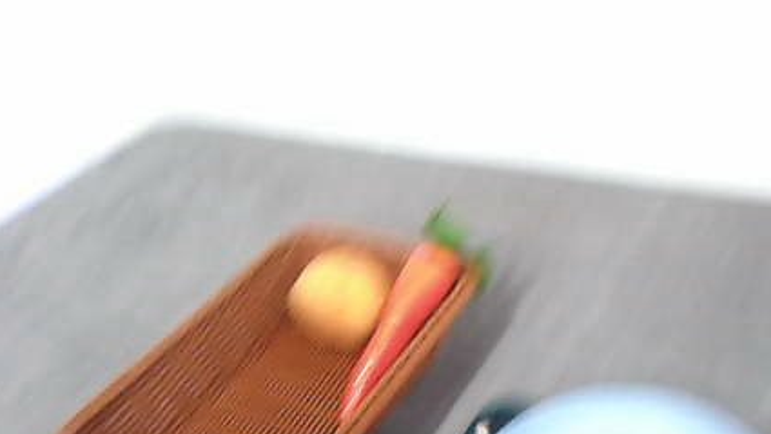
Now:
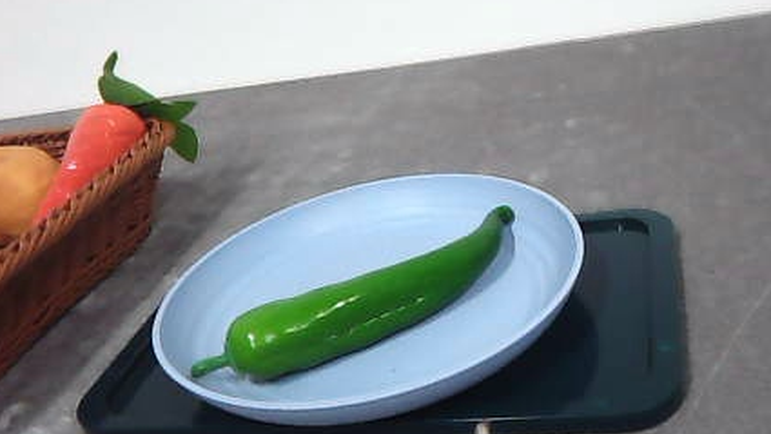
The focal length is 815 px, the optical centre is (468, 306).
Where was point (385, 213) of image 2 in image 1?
[635, 421]
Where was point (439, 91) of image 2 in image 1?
[696, 241]
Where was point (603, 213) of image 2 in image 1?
out of view
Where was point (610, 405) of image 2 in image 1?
out of view
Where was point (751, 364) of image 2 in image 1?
out of view
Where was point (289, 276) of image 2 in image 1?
out of view
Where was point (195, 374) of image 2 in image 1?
out of view
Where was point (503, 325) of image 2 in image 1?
out of view
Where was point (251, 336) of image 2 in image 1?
out of view
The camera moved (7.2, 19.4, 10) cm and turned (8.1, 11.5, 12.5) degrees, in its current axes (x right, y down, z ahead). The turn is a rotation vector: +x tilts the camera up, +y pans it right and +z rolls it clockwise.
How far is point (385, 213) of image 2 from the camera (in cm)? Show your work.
In image 1: (635, 421)
Lens distortion: small
Corrected for the turn = (635, 421) rotated by (-8.1, -11.5, -12.5) degrees = (506, 515)
Parallax in y = 515 − 213 = 302 px
Pixels from centre = 515 − 306 = 209 px
Depth = (focal length × move down − pixels from centre × move ahead) / parallax = (815 × 19.4 − 209 × 10) / 302 = (15811 − 2090) / 302 = 13721 / 302 = 45.4 cm
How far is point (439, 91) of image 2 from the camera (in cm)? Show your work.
In image 1: (696, 241)
Lens distortion: small
Corrected for the turn = (696, 241) rotated by (-8.1, -11.5, -12.5) degrees = (521, 328)
Parallax in y = 328 − 91 = 237 px
Pixels from centre = 328 − 306 = 22 px
Depth = (focal length × move down − pixels from centre × move ahead) / parallax = (815 × 19.4 − 22 × 10) / 237 = (15811 − 220) / 237 = 15591 / 237 = 65.8 cm
